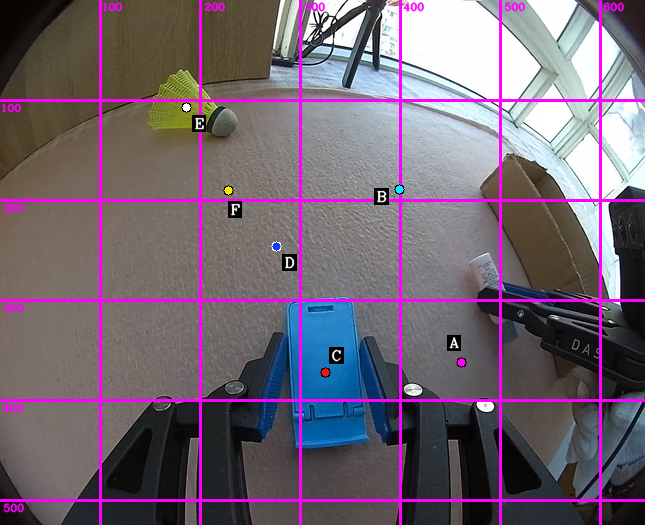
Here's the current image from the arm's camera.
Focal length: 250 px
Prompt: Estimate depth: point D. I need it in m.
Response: 0.15 m

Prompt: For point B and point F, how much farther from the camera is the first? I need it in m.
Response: 0.04 m

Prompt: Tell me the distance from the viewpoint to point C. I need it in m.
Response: 0.12 m

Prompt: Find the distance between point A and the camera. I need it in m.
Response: 0.15 m

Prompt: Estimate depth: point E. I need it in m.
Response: 0.15 m

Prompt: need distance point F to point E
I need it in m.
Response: 0.09 m

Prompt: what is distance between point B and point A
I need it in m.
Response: 0.15 m

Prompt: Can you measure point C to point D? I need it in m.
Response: 0.08 m

